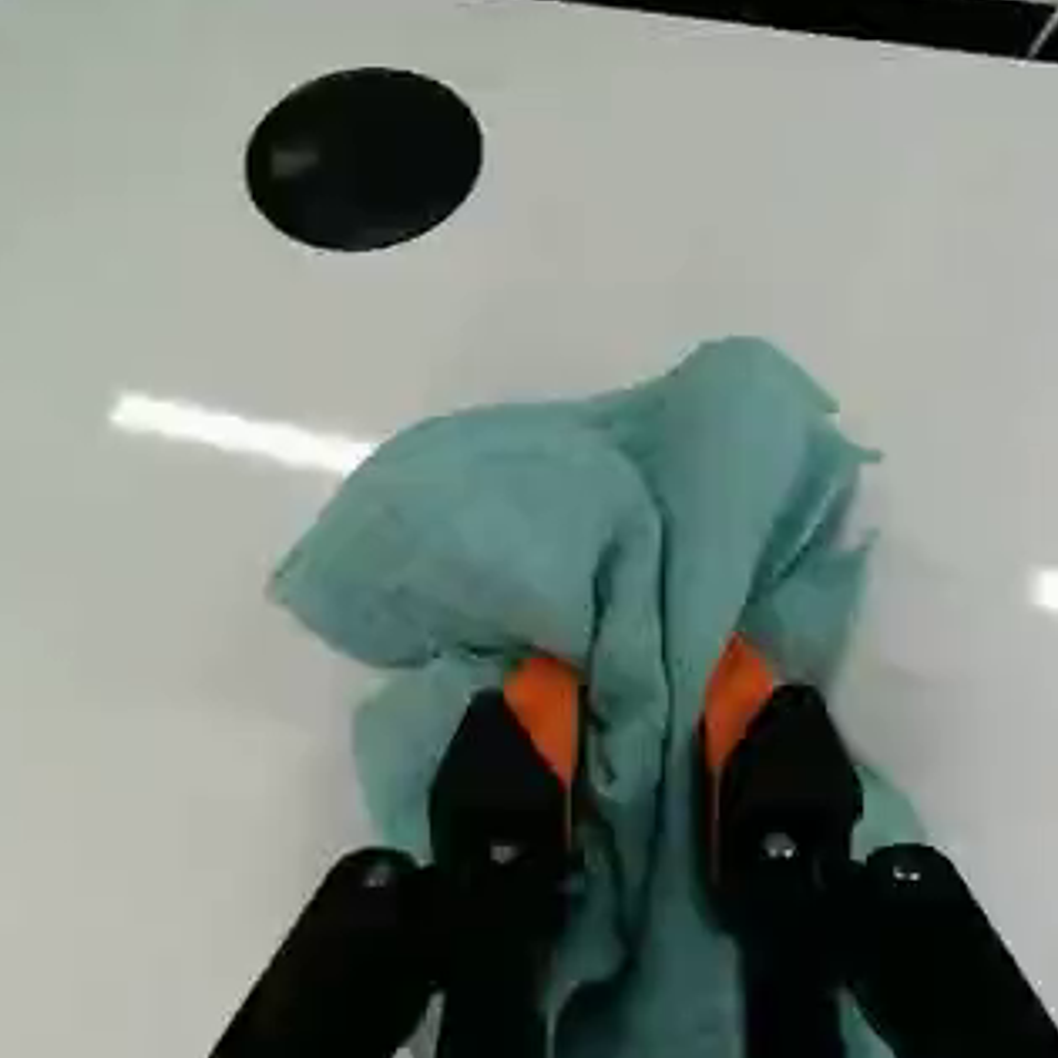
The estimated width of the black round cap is 3 inches.
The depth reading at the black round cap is 12 inches.
